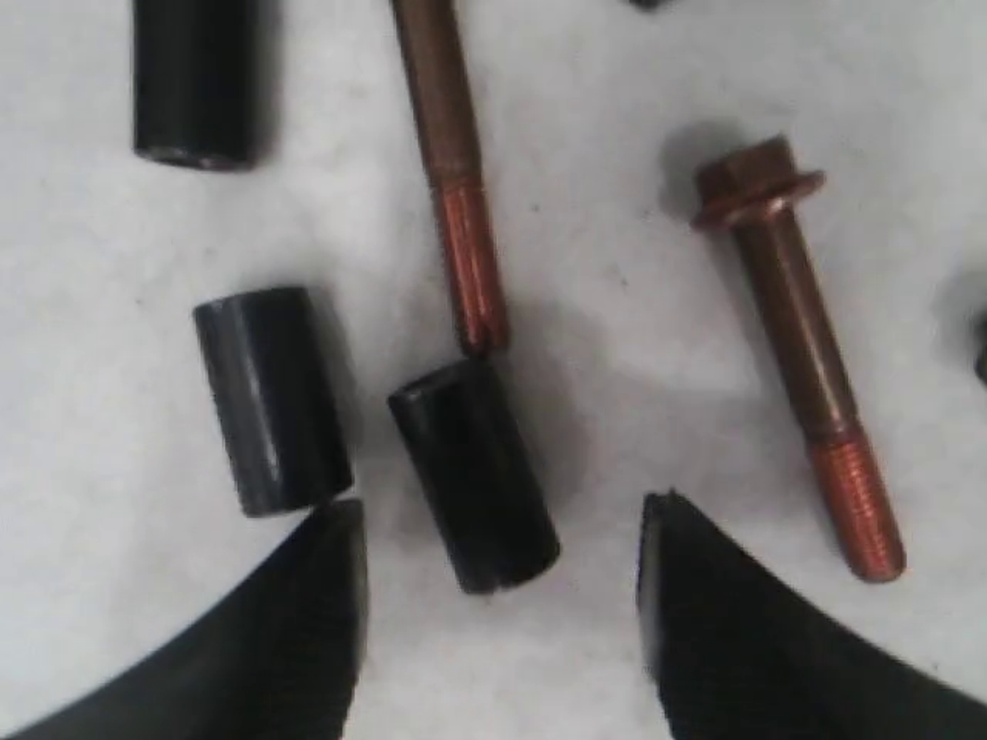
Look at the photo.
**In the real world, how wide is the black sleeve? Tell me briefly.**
To fit around the black sleeve, the fingers should spread 1.8 centimetres.

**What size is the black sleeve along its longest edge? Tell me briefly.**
Lengthwise, the black sleeve comes in at around 3.7 centimetres.

